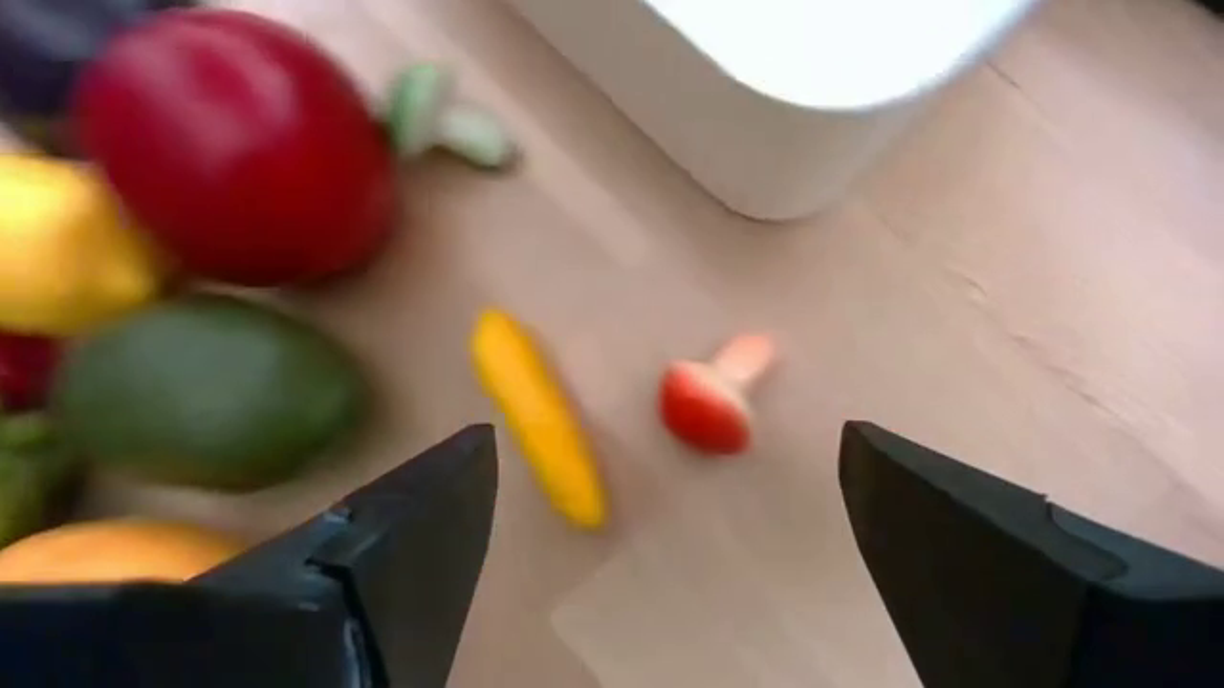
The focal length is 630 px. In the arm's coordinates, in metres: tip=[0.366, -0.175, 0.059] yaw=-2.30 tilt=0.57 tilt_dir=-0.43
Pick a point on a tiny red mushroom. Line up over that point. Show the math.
Tiny red mushroom: pixel (712, 404)
Spot straight below the gripper: (692, 455)
Offset right in the picture: about 0.006 m
Offset up in the picture: about 0.013 m
Picture right, in the arm's axes = (cos(yaw), sin(yaw)) = (cos(-2.30), sin(-2.30)) = (-0.666, -0.746)
Picture up, in the arm's axes = (-sin(yaw), cos(yaw)) = (0.746, -0.666)
Move = offset right * picture right + offset up * picture up = 0.006 * (-0.666, -0.746) + 0.013 * (0.746, -0.666) = (0.006, -0.013) m
Goal = tip + move = (0.366, -0.175) + (0.006, -0.013) = (0.372, -0.188) m
Distance to move = sqrt(0.006^2 + (-0.013)^2) = 0.014 m
Lined up already (within 0.02 m)? 0.014 < 0.02, so yes
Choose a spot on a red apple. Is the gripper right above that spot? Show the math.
Red apple: pixel (240, 142)
Spot straight below the gripper: (692, 455)
Offset right in the picture: about -0.099 m
Offset up in the picture: about 0.071 m
Picture right, in the arm's axes = (cos(yaw), sin(yaw)) = (cos(-2.30), sin(-2.30)) = (-0.666, -0.746)
Picture up, in the arm's axes = (-sin(yaw), cos(yaw)) = (0.746, -0.666)
Move = offset right * picture right + offset up * picture up = -0.099 * (-0.666, -0.746) + 0.071 * (0.746, -0.666) = (0.119, 0.027) m
Goal = tip + move = (0.366, -0.175) + (0.119, 0.027) = (0.485, -0.148) m
Distance to move = sqrt(0.119^2 + 0.027^2) = 0.122 m
Lined up (within 0.02 m)? 0.122 >= 0.02, so no
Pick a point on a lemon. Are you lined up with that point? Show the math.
Lemon: pixel (58, 251)
Spot straight below the gripper: (692, 455)
Offset right in the picture: about -0.163 m
Offset up in the picture: about 0.052 m
Picture right, in the arm's axes = (cos(yaw), sin(yaw)) = (cos(-2.30), sin(-2.30)) = (-0.666, -0.746)
Picture up, in the arm's axes = (-sin(yaw), cos(yaw)) = (0.746, -0.666)
Move = offset right * picture right + offset up * picture up = -0.163 * (-0.666, -0.746) + 0.052 * (0.746, -0.666) = (0.147, 0.087) m
Goal = tip + move = (0.366, -0.175) + (0.147, 0.087) = (0.513, -0.088) m
Distance to move = sqrt(0.147^2 + 0.087^2) = 0.171 m
Lined up (within 0.02 m)? 0.171 >= 0.02, so no
